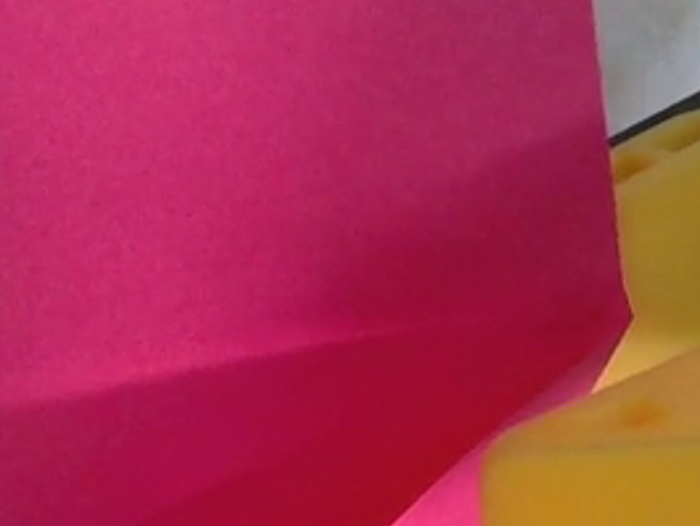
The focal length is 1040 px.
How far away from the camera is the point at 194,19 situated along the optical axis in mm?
130

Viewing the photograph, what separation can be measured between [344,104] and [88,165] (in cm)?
3.9

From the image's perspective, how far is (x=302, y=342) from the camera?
0.143 m

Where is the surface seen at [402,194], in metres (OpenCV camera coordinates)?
(0.007, -0.009, 0.147)

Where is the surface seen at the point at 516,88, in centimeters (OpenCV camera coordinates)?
(2.3, -2.5, 15.3)

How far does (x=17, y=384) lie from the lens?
114 mm

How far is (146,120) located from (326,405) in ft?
0.156

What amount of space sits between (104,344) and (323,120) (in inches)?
1.72

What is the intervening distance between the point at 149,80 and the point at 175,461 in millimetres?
47

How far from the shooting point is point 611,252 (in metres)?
0.140

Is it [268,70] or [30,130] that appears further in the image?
[268,70]

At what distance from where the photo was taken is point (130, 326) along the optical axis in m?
0.124

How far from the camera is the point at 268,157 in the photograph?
0.138 metres

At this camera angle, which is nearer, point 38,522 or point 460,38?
point 38,522

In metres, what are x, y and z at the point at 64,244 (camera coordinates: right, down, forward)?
(-0.033, -0.002, 0.118)

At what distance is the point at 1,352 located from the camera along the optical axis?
0.113 metres

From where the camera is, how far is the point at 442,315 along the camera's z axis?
0.148m

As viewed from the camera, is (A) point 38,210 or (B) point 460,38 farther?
(B) point 460,38

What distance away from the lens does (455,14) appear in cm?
15.2

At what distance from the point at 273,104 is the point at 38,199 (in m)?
0.036
